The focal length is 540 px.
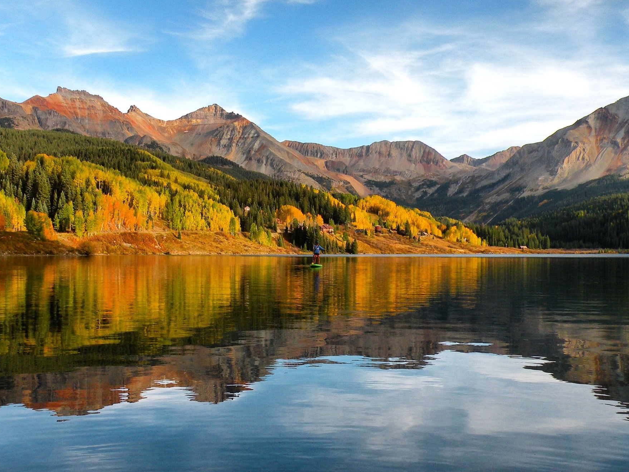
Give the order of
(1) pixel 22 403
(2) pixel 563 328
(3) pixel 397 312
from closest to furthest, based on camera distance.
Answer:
(1) pixel 22 403, (2) pixel 563 328, (3) pixel 397 312

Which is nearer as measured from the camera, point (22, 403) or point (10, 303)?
point (22, 403)

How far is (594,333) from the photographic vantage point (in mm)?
32755

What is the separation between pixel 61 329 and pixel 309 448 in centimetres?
2316

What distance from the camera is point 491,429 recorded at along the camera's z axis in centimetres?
1523

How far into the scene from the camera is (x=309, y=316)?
130ft

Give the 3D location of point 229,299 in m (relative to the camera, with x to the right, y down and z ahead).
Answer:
(-8.10, 6.01, 50.79)

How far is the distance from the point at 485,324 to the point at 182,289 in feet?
114

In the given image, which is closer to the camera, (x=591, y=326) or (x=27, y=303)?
(x=591, y=326)

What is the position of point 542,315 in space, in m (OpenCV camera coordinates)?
(17.84, 6.20, 41.78)

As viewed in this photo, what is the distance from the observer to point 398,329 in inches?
1325

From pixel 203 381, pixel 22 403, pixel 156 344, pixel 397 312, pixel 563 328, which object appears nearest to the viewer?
pixel 22 403

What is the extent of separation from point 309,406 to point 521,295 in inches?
1881

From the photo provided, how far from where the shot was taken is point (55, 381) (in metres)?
19.8

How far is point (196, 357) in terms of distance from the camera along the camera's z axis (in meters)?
24.3

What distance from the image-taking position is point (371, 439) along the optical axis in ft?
46.7

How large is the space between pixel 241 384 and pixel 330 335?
11.7m

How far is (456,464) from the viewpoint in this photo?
12.6 metres

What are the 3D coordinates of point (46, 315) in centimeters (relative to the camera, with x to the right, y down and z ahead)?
(-1847, 551, 3684)

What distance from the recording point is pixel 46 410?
53.8 ft

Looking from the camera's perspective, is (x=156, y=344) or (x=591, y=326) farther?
(x=591, y=326)

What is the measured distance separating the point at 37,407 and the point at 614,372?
2203 cm

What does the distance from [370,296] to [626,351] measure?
30.8m
